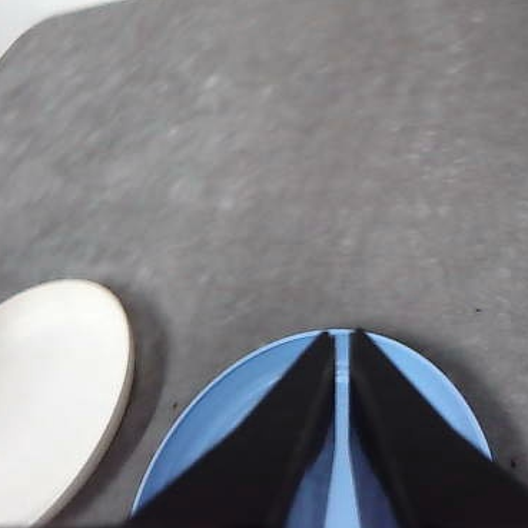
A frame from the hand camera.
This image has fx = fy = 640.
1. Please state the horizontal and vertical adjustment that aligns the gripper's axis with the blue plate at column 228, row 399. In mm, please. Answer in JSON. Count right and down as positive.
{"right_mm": -65, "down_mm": 175}
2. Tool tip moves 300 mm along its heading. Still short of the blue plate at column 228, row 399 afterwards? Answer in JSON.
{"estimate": false}
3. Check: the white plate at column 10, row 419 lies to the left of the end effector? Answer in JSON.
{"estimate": true}
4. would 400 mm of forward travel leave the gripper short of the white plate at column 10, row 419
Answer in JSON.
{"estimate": false}
